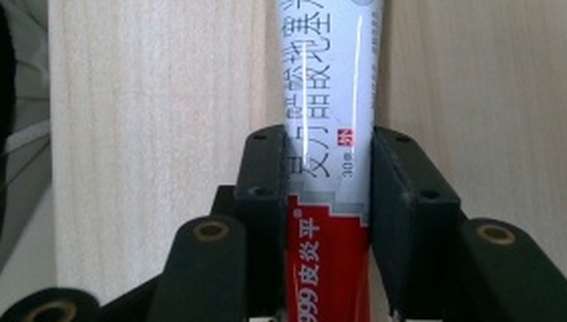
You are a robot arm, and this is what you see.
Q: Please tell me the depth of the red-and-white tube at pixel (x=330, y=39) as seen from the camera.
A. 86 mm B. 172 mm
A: A.
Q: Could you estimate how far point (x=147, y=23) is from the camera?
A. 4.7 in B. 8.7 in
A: A.
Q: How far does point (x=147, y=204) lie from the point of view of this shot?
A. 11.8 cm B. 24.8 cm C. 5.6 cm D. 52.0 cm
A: A.
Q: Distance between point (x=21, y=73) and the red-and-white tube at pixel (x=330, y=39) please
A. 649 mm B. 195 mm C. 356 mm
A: B.
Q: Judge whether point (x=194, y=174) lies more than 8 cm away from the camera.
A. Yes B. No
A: A.
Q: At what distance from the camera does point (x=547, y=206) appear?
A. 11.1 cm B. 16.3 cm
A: A.
